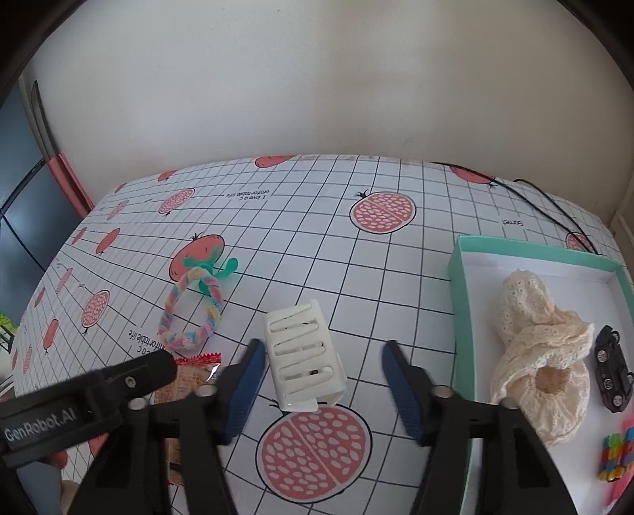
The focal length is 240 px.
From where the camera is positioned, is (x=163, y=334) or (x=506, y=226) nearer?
(x=163, y=334)

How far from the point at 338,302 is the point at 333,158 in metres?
0.231

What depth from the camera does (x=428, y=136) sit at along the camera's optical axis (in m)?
0.304

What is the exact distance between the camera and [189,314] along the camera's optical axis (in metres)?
0.190

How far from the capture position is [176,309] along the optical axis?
0.196 m

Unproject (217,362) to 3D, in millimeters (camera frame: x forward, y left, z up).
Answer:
(145, 69, -55)

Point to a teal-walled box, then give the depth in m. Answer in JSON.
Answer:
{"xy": [462, 301], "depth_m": 0.136}

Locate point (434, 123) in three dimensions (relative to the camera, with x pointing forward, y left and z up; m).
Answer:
(0.283, -0.170, 0.235)

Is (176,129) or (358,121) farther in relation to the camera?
(176,129)

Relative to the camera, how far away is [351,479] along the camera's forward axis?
0.102 metres

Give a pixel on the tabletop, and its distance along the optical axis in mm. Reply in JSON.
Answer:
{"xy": [396, 277], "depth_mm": 180}

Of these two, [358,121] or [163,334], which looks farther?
[358,121]

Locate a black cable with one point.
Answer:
(556,205)

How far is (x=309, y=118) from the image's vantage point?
34.7cm

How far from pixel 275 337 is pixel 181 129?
57.3cm

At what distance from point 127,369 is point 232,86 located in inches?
18.52

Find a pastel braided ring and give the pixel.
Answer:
(192, 317)

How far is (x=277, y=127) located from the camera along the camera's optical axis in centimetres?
37.5

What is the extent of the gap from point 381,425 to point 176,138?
26.00 inches

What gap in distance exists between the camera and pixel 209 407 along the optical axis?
0.221ft

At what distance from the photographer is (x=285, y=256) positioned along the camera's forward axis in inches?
8.33
